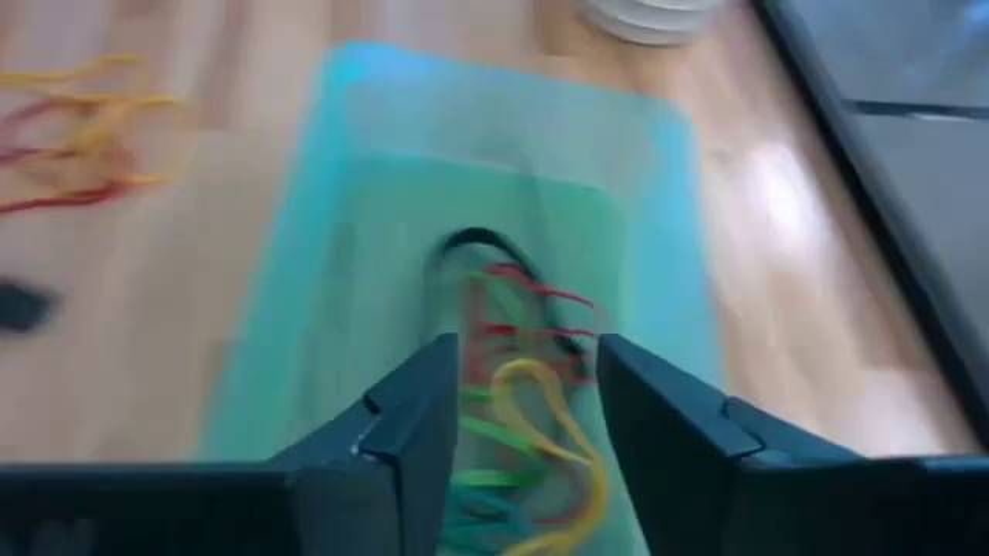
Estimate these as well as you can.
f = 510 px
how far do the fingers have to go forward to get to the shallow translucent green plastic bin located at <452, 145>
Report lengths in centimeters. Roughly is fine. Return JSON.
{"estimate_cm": 21}
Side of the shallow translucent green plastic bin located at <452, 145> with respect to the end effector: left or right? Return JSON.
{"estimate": "left"}
